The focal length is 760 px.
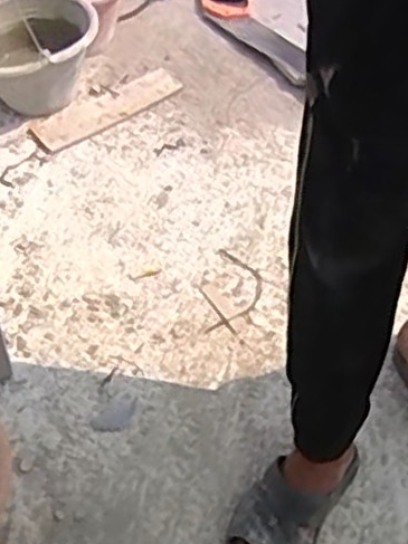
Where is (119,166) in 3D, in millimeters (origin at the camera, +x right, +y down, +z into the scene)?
(-167, -206, 1477)

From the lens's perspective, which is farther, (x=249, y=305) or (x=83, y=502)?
(x=249, y=305)

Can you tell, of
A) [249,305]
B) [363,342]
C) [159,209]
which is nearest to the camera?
[363,342]

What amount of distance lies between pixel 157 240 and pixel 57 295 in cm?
20.7

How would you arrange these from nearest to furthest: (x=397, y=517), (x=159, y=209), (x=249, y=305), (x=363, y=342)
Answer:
(x=363, y=342) < (x=397, y=517) < (x=249, y=305) < (x=159, y=209)

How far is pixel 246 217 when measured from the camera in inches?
54.42

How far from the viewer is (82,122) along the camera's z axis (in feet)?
5.07

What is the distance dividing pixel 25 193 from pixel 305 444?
755 mm

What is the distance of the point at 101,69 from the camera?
5.492ft

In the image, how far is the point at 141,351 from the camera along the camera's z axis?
3.893ft

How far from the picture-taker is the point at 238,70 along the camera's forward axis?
168.0cm

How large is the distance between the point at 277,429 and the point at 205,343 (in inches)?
7.21

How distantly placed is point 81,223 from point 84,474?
0.49 meters

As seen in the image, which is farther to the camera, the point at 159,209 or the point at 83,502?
the point at 159,209

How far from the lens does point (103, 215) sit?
1.38 meters

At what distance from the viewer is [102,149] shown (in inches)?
59.08

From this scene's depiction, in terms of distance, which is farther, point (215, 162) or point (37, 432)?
point (215, 162)

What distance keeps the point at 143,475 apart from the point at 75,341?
0.26 metres

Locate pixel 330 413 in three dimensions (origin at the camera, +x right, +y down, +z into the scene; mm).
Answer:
(141, 160, 866)

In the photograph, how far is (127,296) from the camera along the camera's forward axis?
1256 millimetres

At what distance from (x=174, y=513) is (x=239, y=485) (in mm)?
97

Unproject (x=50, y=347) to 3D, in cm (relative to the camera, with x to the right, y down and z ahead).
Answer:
(-24.4, 12.1, 118.8)

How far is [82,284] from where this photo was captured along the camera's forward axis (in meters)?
1.27
